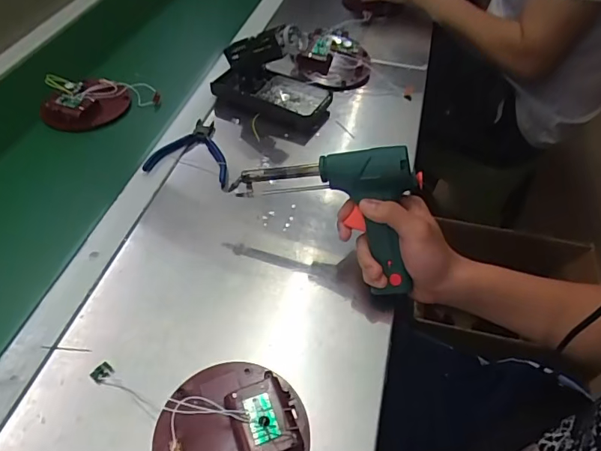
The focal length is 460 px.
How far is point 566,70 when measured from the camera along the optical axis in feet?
2.69

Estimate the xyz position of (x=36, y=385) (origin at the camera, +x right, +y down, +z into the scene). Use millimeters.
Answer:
(-229, 139, 402)

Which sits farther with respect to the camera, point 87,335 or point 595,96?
point 595,96

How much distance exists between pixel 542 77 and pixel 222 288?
68.7cm

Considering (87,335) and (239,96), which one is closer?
(87,335)

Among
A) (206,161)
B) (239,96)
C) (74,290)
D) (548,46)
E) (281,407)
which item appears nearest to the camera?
(281,407)

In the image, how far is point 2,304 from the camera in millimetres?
810

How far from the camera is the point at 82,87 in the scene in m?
0.70

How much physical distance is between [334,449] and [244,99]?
48.4 cm

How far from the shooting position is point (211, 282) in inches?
19.08

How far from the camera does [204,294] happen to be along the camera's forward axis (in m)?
0.47

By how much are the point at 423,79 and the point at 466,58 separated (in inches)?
7.80

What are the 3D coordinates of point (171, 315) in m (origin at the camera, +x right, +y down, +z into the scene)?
(-0.127, 0.088, 0.454)

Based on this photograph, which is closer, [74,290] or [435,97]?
[74,290]

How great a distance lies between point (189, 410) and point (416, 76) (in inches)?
24.32

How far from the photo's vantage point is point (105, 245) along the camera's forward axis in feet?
1.69

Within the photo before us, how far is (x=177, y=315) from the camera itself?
1.492ft

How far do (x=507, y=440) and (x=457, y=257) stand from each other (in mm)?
208

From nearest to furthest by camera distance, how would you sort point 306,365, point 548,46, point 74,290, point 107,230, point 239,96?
point 306,365 → point 74,290 → point 107,230 → point 239,96 → point 548,46

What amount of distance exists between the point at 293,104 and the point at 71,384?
45.6cm

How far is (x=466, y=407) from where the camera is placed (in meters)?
0.53

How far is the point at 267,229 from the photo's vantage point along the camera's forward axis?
1.842ft

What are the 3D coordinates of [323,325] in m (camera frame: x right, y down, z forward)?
(0.022, 0.097, 0.448)
